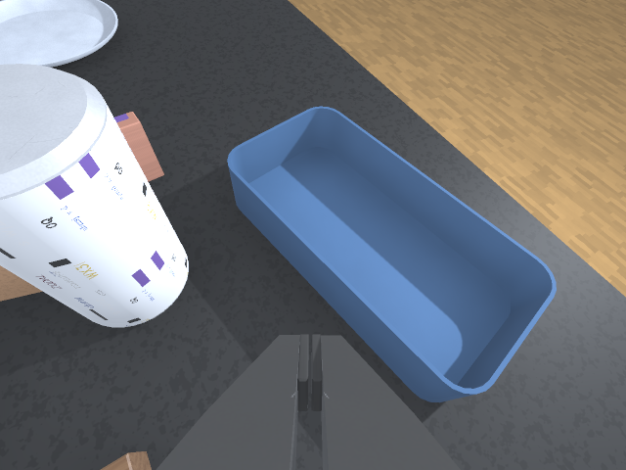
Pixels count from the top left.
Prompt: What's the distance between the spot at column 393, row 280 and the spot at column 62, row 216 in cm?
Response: About 17.8cm

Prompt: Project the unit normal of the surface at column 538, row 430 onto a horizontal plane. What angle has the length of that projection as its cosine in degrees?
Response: About 90°

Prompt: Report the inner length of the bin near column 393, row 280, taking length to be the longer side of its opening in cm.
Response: About 19.4cm

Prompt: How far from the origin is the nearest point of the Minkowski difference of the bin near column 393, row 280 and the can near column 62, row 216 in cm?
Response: About 4.8cm

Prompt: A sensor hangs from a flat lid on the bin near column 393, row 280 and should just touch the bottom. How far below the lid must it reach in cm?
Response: About 3.8cm

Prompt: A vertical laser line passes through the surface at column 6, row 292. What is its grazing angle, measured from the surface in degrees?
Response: About 0°

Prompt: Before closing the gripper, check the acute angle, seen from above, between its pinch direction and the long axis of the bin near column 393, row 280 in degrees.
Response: About 47°

